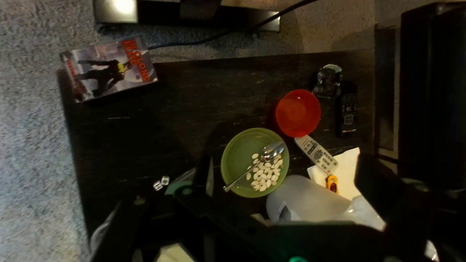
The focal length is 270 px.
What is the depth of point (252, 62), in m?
0.668
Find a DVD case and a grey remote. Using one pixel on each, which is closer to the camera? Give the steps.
DVD case: pixel (109, 69), depth ≈ 60.0 cm
Grey remote: pixel (316, 154), depth ≈ 71.7 cm
Comparison: 60.0 < 71.7
Closer to the camera: DVD case
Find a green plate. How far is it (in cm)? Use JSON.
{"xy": [236, 157], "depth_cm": 68.1}
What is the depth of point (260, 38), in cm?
105.6
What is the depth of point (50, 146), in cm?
99.4
